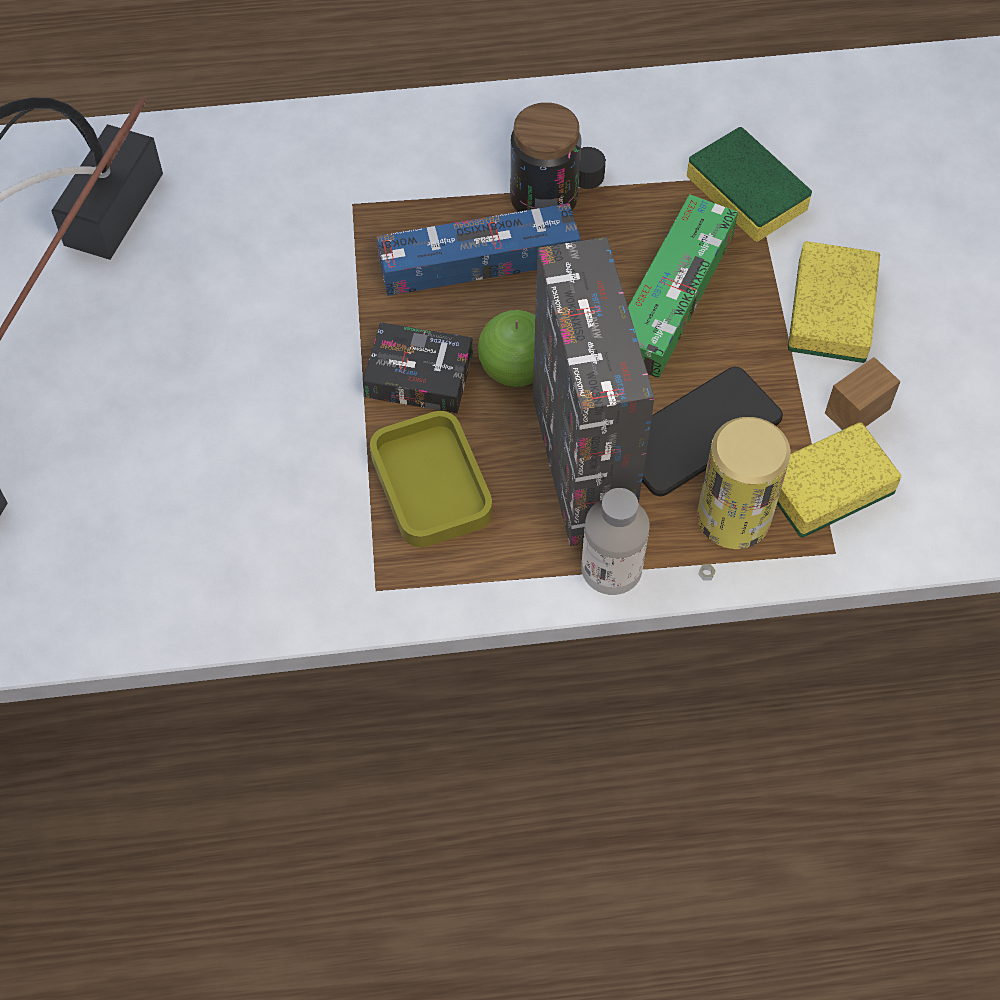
What's the spatial distance between the sponge located at 835,479 and the can located at 742,482?
[a] 0.14 metres
[b] 0.07 metres
[c] 0.03 metres
[d] 0.30 metres
Answer: [a] 0.14 metres
Could you estimate how far the phone located at 697,426 is from the camera?
[a] 1.51 metres
[b] 2.22 metres
Answer: [a] 1.51 metres
what is distance of the jar located at 545,157 to the camera
[a] 0.95 metres
[b] 1.56 metres
[c] 0.57 metres
Answer: [b] 1.56 metres
